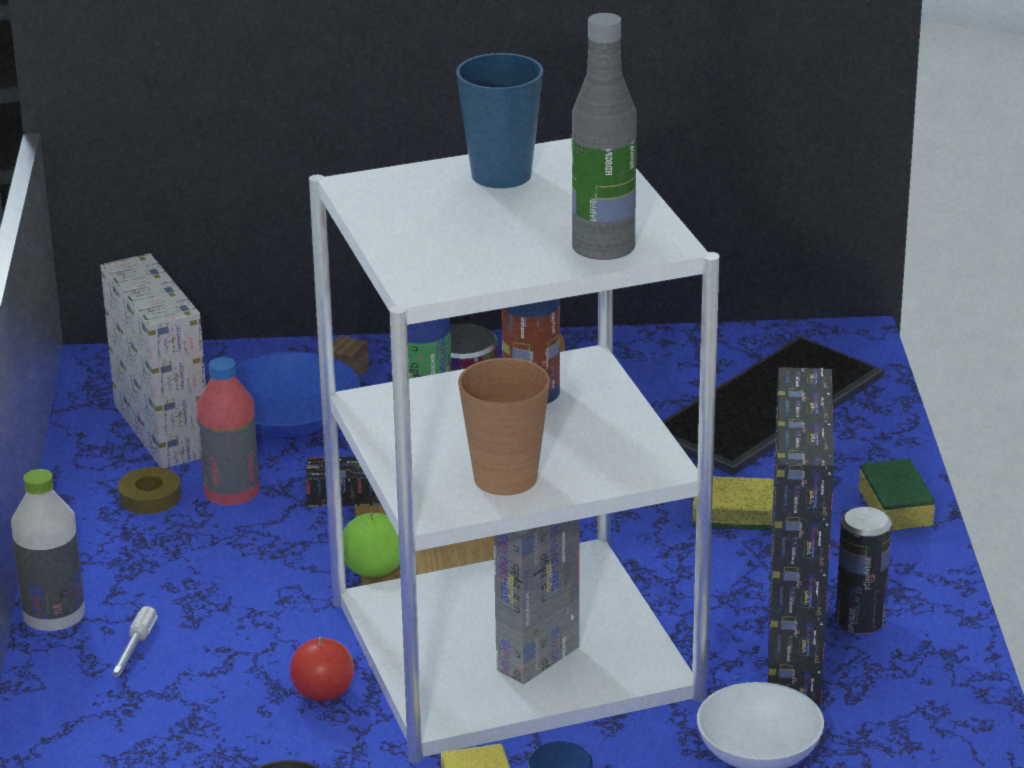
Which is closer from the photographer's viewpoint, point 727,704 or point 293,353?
point 727,704

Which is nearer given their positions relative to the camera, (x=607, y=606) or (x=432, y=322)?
(x=607, y=606)

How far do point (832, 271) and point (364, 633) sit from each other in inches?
35.76

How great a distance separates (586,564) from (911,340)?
1.981 meters

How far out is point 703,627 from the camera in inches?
110.65

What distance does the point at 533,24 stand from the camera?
3.330 m

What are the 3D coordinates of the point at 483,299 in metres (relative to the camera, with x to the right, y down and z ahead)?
(-0.026, -0.078, 2.545)

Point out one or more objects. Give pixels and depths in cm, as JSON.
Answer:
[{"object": "bottle", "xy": [227, 437], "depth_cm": 314.6}, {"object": "keyboard", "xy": [757, 402], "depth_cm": 334.5}]

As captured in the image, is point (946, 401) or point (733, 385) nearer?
point (733, 385)

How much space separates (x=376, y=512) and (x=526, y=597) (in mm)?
411

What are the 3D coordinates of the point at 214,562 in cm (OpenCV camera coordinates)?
(-33.3, 20.0, 309.1)

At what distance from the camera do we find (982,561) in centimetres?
430.3

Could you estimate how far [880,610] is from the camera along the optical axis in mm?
2943

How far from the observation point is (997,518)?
4407 mm

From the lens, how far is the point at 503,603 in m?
2.827

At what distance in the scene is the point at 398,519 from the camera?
8.641ft

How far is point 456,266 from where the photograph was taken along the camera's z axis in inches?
102.02

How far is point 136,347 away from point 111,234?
26.4cm
